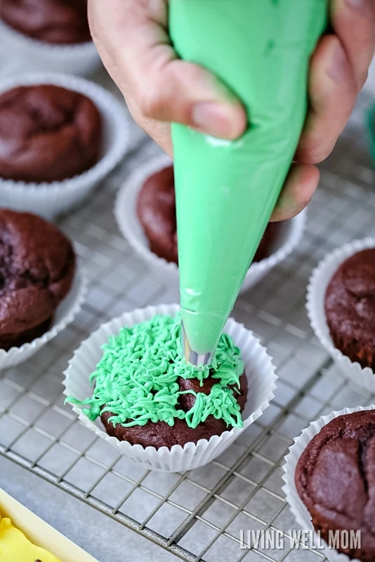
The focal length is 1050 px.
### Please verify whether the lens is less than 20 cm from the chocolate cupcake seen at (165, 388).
no

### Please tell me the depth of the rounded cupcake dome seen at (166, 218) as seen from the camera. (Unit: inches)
15.8 in

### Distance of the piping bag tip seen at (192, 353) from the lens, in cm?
31.4 cm

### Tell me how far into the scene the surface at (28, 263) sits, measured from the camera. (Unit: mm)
375 mm

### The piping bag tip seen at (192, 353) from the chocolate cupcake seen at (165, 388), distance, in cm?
1.9 cm

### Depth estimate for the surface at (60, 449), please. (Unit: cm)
35.7 cm

